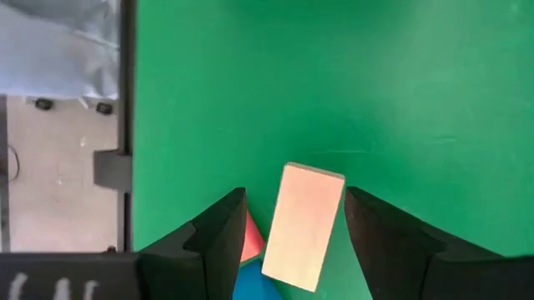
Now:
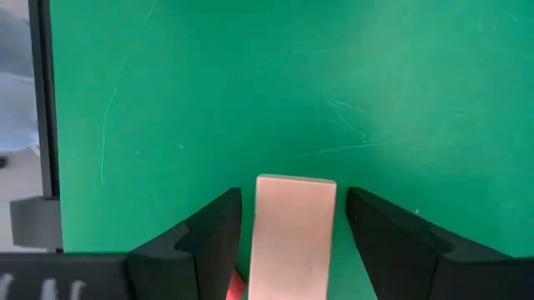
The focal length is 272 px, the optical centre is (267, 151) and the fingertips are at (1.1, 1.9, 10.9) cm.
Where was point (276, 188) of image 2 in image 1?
[298, 176]
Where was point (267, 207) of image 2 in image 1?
[289, 190]
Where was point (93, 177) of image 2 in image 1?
[159, 148]
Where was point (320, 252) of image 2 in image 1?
[324, 230]
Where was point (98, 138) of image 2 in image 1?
[167, 120]
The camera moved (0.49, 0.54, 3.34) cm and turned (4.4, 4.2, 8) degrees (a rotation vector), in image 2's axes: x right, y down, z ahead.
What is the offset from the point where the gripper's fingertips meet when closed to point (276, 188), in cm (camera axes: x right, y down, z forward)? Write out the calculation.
In image 1: (298, 176)
Lens distortion: small
Corrected for the turn = (298, 176) rotated by (-4.4, -4.2, -8) degrees = (283, 194)
Shift in x = 283 - 276 = 7 px, too small to triangulate
Depth by eye: about 9.3 cm
Right of the camera = (x - centre x) * depth / focal length = (276 - 267) * 9.3 / 272 = 0.3 cm
Down from the camera = (y - centre y) * depth / focal length = (188 - 151) * 9.3 / 272 = 1.3 cm
Offset = (right, down, depth) - fingertips = (0.3, 1.3, 9.3) - (1.1, 1.9, 10.9) = (-0.8, -0.6, -1.6) cm
Is that point where the fingertips would close? maybe
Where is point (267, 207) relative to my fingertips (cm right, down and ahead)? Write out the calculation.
In image 1: (289, 190)
Lens distortion: small
Corrected for the turn = (289, 190) rotated by (-4.4, -4.2, -8) degrees = (276, 209)
Shift in x = 276 - 267 = 9 px, too small to triangulate
Depth by eye: about 9.4 cm
Right of the camera = (x - centre x) * depth / focal length = (267 - 267) * 9.4 / 272 = 0.0 cm
Down from the camera = (y - centre y) * depth / focal length = (207 - 151) * 9.4 / 272 = 1.9 cm
Offset = (right, down, depth) - fingertips = (0.0, 1.9, 9.4) - (1.1, 1.9, 10.9) = (-1.1, 0.0, -1.5) cm
Is that point where the fingertips would close? yes
